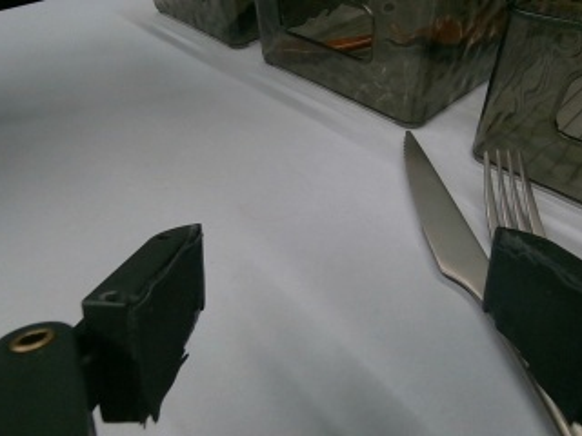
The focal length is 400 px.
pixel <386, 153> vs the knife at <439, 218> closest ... the knife at <439, 218>
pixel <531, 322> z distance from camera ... 7.8 cm
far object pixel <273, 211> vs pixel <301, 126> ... pixel <301, 126>
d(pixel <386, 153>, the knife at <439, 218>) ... 5.7 cm
